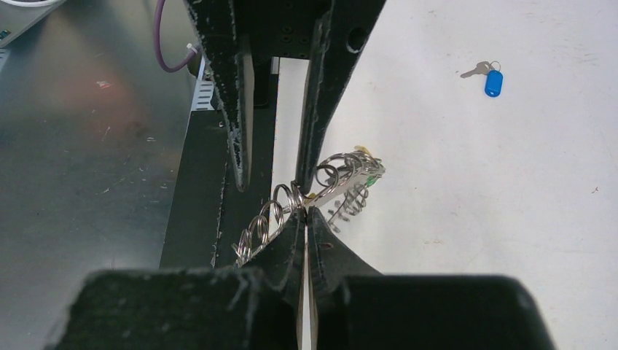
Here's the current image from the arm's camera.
Please determine whether the spot at (445, 44) is closer to the camera than the spot at (171, 208). Return a boolean. False
How much distance separates the camera from the spot at (257, 101)? 46cm
What's the camera depth reading for the spot at (167, 335)? 3cm
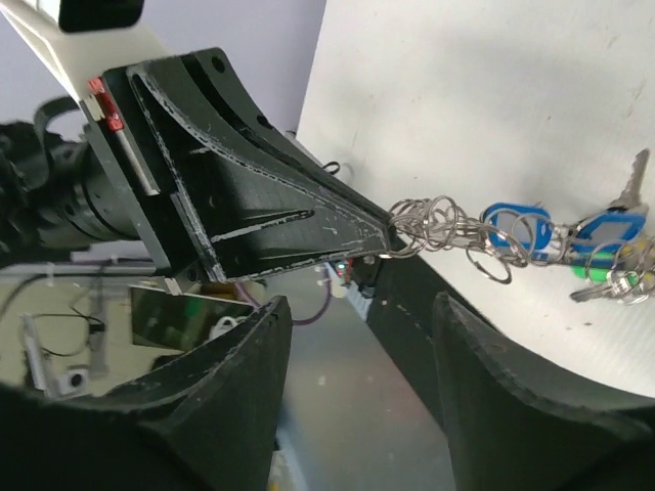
Please determine whether the spot at (302, 134) is closer to the camera than the spot at (310, 215). Return a boolean. False
How much distance separates the camera from the spot at (483, 45)? 39cm
What's the camera depth reading for the spot at (397, 227)? 18cm
